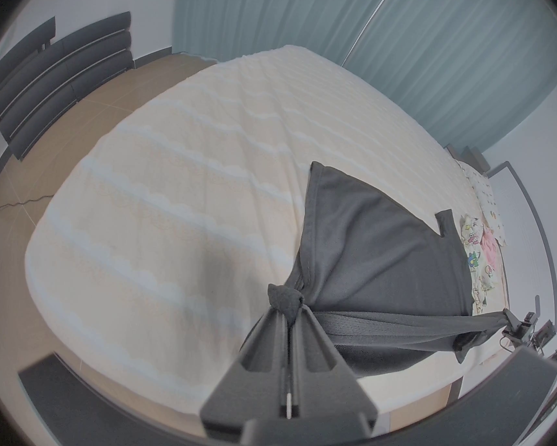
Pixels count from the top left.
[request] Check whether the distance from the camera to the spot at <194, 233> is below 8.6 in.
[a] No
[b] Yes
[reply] [b] Yes
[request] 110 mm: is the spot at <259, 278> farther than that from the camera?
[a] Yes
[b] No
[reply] [a] Yes
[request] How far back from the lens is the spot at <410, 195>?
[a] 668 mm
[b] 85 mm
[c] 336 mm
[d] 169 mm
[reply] [c] 336 mm
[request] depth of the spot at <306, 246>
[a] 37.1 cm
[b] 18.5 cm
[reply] [b] 18.5 cm
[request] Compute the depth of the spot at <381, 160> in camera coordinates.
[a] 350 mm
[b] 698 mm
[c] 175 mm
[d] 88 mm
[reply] [a] 350 mm
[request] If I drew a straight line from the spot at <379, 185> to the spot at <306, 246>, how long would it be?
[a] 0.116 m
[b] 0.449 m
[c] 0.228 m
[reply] [c] 0.228 m
